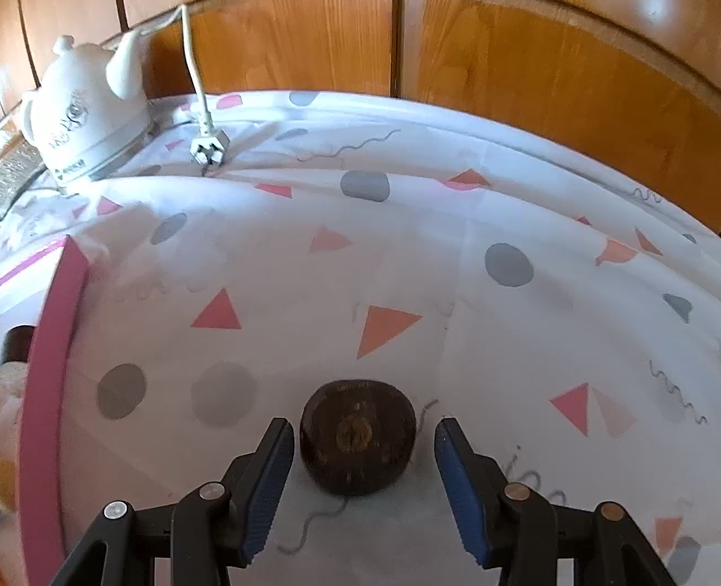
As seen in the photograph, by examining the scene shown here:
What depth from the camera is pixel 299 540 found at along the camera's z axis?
0.316ft

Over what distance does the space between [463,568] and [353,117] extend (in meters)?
0.33

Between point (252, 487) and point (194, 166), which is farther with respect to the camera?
point (194, 166)

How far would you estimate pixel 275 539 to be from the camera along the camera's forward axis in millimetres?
96

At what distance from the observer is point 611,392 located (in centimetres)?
13.3

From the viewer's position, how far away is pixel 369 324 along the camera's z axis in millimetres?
157

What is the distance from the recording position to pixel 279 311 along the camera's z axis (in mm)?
160

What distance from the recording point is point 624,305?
6.39 inches

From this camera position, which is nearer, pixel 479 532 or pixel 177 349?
pixel 479 532

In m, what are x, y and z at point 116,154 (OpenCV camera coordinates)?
(-0.268, -0.164, 0.284)

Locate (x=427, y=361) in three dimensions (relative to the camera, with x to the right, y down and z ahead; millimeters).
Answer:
(30, 30, 145)

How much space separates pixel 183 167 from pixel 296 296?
196mm

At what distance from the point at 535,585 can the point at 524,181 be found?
25.1 centimetres

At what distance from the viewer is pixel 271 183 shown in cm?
20.5

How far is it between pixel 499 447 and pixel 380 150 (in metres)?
0.22

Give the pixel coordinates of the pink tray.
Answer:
(47,392)

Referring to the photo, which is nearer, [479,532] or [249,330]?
[479,532]

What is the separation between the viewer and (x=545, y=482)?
0.11 meters

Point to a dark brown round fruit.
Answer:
[358,437]
